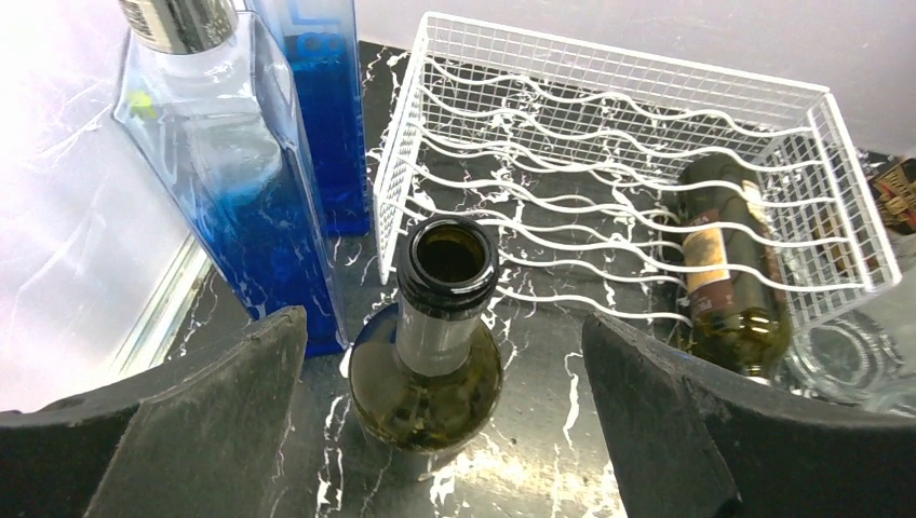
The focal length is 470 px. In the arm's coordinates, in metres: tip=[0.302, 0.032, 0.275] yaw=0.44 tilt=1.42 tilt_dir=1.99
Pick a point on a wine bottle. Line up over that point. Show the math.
Wine bottle: pixel (425, 358)
Spot straight below the gripper: (442, 318)
Offset right in the image ~ -0.004 m
Offset up in the image ~ -0.006 m
Image right, in the arm's axes = (cos(yaw), sin(yaw)) = (cos(0.44), sin(0.44)) = (0.905, 0.426)
Image up, in the arm's axes = (-sin(yaw), cos(yaw)) = (-0.426, 0.905)
Move = offset right * image right + offset up * image up = -0.004 * (0.905, 0.426) + (-0.006) * (-0.426, 0.905) = (-0.001, -0.007) m
Target = tip + move = (0.302, 0.032) + (-0.001, -0.007) = (0.301, 0.025) m
Distance to move = sqrt((-0.001)**2 + (-0.007)**2) = 0.007 m
Lined up already (within 0.02 m)? 0.007 < 0.02, so yes
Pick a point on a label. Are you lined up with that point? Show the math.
Label: pixel (711, 290)
Spot straight below the gripper: (442, 318)
Offset right in the image ~ 0.252 m
Offset up in the image ~ 0.125 m
Image right, in the arm's axes = (cos(yaw), sin(yaw)) = (cos(0.44), sin(0.44)) = (0.905, 0.426)
Image up, in the arm's axes = (-sin(yaw), cos(yaw)) = (-0.426, 0.905)
Move = offset right * image right + offset up * image up = 0.252 * (0.905, 0.426) + 0.125 * (-0.426, 0.905) = (0.175, 0.220) m
Target = tip + move = (0.302, 0.032) + (0.175, 0.220) = (0.477, 0.252) m
Distance to move = sqrt(0.175**2 + 0.220**2) = 0.281 m
Lined up (within 0.02 m)? 0.281 >= 0.02, so no
